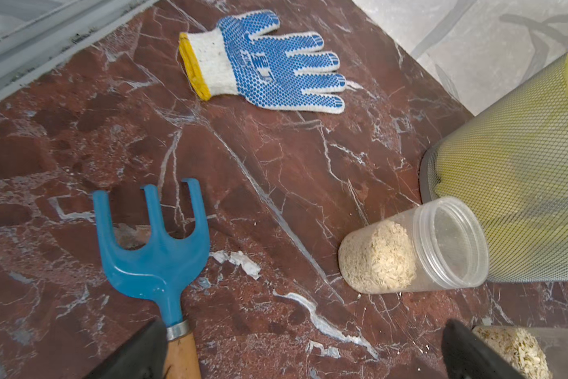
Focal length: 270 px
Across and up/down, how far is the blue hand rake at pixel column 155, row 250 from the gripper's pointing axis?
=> left 0.110 m, down 0.044 m
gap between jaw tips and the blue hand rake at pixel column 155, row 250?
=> 0.150 m
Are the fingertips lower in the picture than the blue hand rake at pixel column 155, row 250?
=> yes
